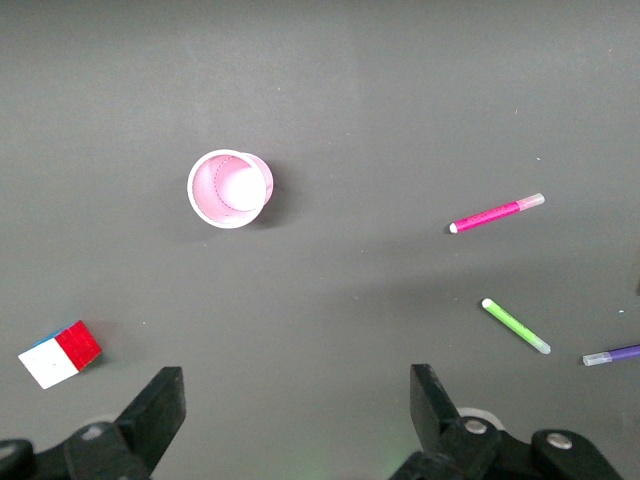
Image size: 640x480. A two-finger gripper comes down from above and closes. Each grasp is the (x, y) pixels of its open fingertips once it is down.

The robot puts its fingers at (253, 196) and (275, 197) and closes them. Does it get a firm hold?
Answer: Yes

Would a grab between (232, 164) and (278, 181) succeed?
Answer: No

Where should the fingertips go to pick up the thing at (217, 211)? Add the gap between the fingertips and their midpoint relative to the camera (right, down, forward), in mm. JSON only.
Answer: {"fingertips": [[245, 227], [259, 154]], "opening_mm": 90, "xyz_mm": [-85, -63, 468]}

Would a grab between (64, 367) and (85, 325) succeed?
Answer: No

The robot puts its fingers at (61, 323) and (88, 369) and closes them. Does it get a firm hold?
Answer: Yes

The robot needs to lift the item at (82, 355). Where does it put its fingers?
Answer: [[45, 332], [82, 372]]

